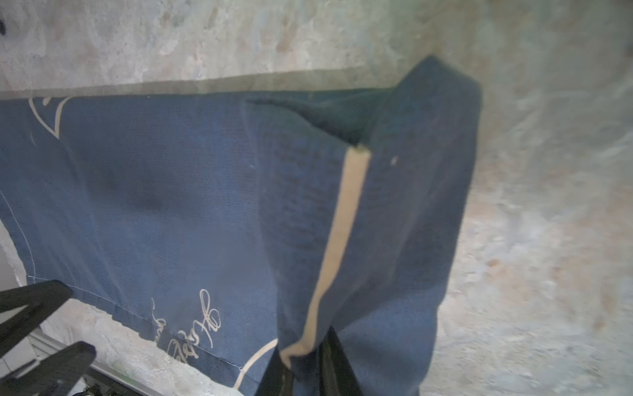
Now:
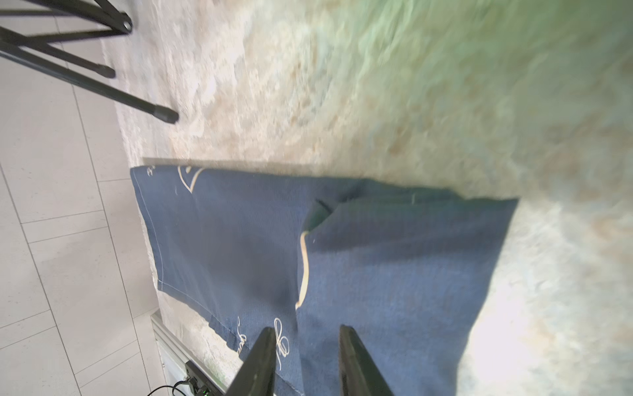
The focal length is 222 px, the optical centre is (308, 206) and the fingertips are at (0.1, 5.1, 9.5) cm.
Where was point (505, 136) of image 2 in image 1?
[383, 18]
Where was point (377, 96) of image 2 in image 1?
out of view
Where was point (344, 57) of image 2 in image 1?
out of view
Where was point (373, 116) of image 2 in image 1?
[257, 5]
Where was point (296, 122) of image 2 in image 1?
[169, 21]
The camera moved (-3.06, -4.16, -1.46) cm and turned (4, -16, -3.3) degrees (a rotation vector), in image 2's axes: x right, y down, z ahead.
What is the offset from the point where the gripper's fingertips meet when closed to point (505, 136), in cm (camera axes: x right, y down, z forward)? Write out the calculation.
Match in image 1: (383, 18)
Lens distortion: small
Corrected for the turn = (383, 18) rotated by (-4, 16, 3.3) degrees = (466, 24)
Shift in y = 24 - 136 = -112 px
Pixels from centre = 24 - 206 = -182 px
Depth = (focal length * move down - pixels from centre * move ahead) / shift = (222 * (-4.16) - (-182) * (-1.46)) / (-112) = (-923.52 - 265.72) / (-112) = -1189.24 / (-112) = 10.6 cm
Right of the camera ≈ 9.5 cm
Down from the camera ≈ -3.1 cm
Offset = (right, down, depth) - fingertips = (9.5, -3.1, 10.6) - (0.1, 5.1, 9.5) = (9.4, -8.2, 1.1) cm
Between the fingers? no
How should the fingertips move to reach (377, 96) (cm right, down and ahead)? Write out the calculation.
Match in image 1: out of view, so can't triangulate
Depth ≈ 14.7 cm
Right of the camera ≈ 4.6 cm
Down from the camera ≈ -6.8 cm
Offset = (right, down, depth) - fingertips = (4.6, -6.8, 14.7) - (0.1, 5.1, 9.5) = (4.5, -11.9, 5.2) cm
Between the fingers? no
